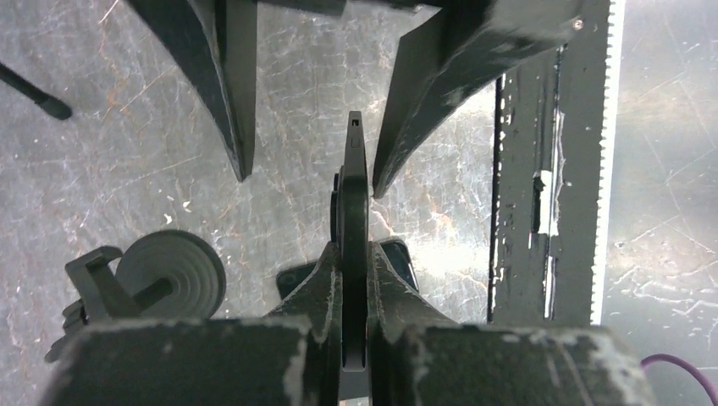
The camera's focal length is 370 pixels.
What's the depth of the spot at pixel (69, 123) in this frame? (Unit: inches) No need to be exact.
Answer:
15
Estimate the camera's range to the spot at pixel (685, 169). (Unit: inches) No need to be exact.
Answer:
16
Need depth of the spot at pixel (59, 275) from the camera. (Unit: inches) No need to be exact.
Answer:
15
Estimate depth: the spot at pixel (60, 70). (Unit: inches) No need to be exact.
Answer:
15
